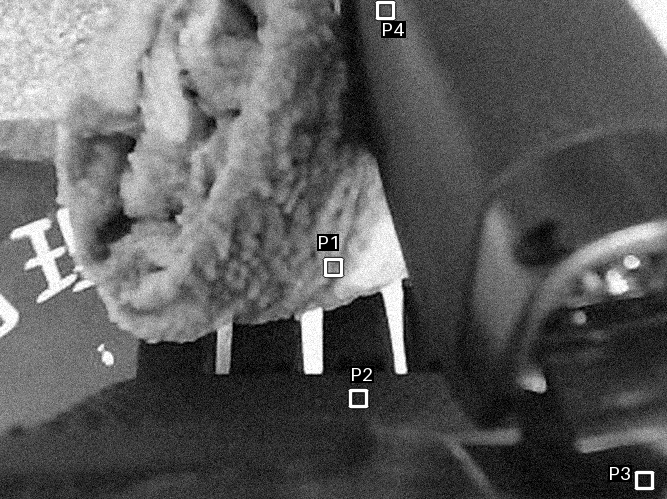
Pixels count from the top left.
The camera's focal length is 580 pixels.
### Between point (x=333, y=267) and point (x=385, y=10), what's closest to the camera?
point (x=385, y=10)

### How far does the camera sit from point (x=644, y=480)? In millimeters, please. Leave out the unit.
49

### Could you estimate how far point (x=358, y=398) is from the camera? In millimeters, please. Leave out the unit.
69

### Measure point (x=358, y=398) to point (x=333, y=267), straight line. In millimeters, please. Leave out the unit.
26

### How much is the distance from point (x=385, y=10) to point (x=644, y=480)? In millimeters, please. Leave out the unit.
55

